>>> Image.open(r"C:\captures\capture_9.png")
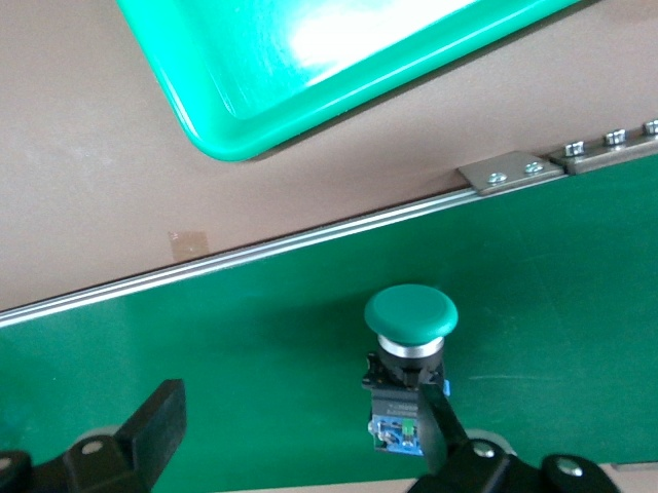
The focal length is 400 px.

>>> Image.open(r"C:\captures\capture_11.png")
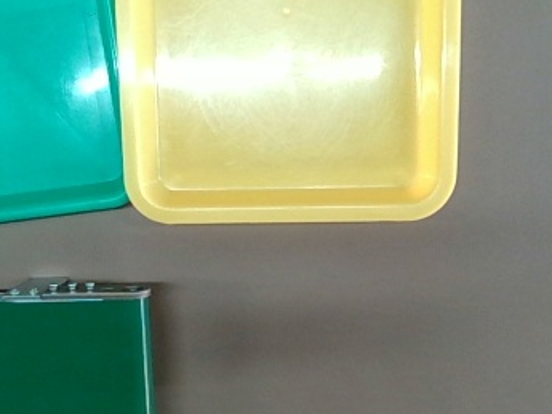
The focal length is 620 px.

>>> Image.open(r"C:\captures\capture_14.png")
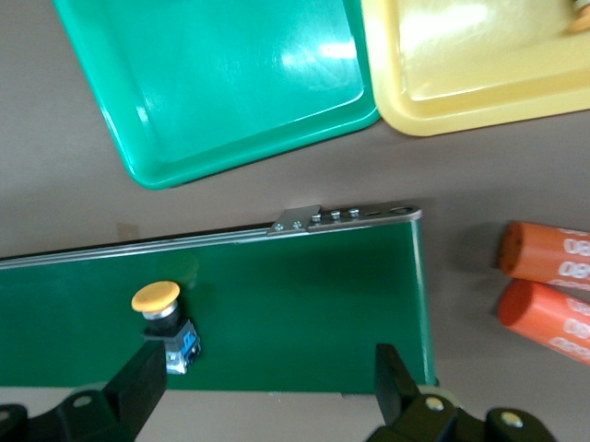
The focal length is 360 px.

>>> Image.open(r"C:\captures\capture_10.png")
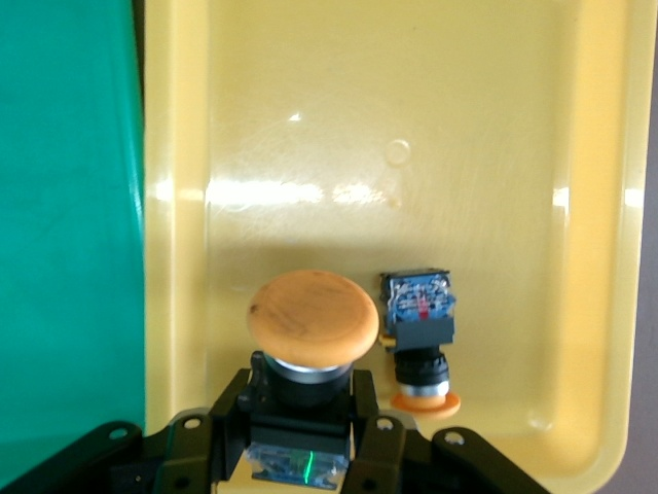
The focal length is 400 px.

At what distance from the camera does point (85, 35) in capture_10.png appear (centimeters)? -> 21.4 cm
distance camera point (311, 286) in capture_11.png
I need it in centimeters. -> 53.5 cm
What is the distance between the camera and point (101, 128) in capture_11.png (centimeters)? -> 51.9 cm
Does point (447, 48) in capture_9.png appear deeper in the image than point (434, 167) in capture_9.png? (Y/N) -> N
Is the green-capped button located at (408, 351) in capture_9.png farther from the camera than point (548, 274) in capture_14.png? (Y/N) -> N
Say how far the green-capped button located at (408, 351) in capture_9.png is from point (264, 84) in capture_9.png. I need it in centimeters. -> 17.1 cm
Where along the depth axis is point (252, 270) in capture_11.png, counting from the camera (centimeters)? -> 53.4 cm
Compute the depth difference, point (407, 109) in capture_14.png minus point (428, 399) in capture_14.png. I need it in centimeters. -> 16.0 cm
